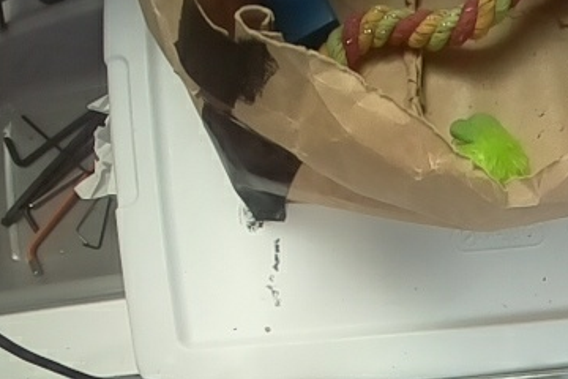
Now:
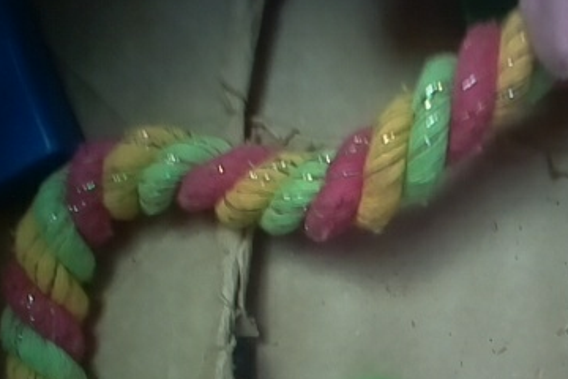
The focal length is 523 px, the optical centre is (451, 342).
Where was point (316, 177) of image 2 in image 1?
[456, 14]
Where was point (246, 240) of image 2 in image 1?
[420, 57]
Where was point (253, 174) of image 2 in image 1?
[428, 18]
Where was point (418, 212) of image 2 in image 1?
[496, 48]
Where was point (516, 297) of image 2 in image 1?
[547, 87]
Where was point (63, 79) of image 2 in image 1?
out of view
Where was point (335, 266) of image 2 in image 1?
[457, 75]
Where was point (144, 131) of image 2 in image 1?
[378, 6]
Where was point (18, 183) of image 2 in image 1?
[313, 37]
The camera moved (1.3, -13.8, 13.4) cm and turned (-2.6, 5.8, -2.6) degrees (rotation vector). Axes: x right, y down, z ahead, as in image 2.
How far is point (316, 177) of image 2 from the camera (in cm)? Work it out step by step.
Match in image 1: (456, 14)
Lens distortion: too large to triangulate
Depth ≈ 10.6 cm
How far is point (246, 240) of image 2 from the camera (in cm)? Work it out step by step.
Match in image 1: (420, 57)
Lens distortion: too large to triangulate
Depth ≈ 12.5 cm
